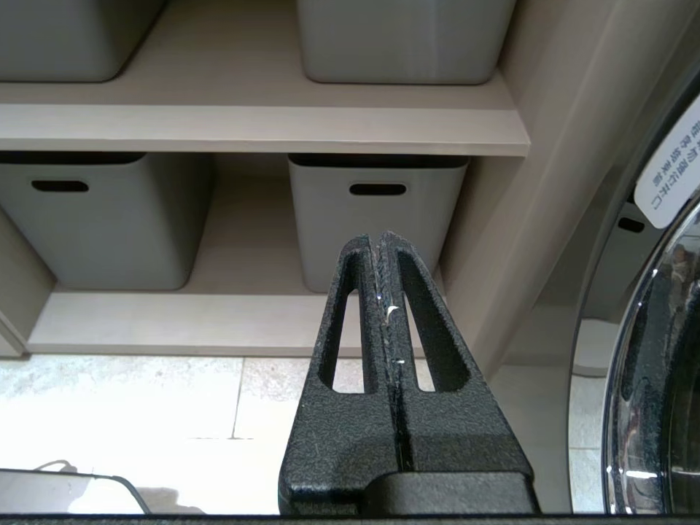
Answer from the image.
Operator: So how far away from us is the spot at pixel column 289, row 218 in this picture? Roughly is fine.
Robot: It's 0.99m away.
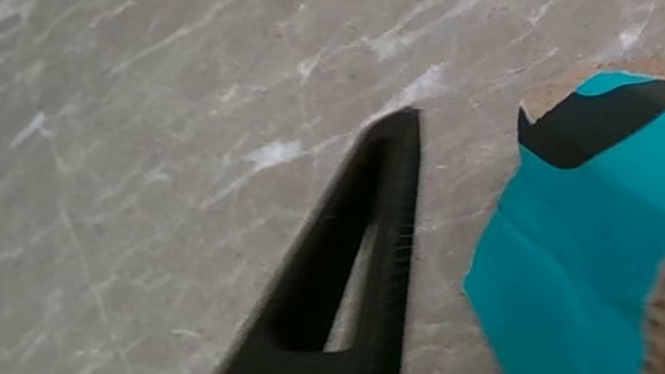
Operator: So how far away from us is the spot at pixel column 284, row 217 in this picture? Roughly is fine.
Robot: It's 0.20m away.
